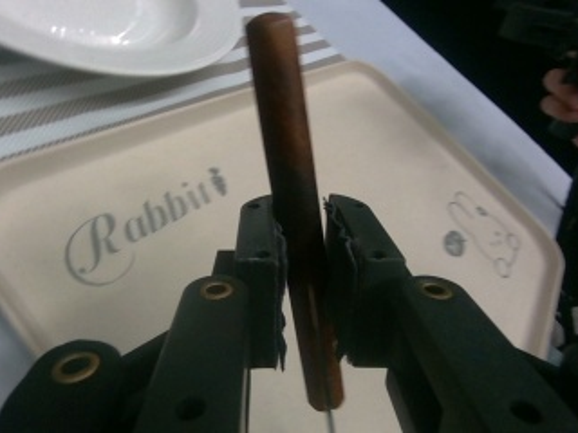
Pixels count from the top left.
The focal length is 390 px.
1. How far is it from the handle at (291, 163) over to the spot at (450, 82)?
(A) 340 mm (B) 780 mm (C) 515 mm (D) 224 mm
(C)
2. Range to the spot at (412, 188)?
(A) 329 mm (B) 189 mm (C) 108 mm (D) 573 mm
(A)
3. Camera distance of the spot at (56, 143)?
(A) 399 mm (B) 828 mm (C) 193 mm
(C)
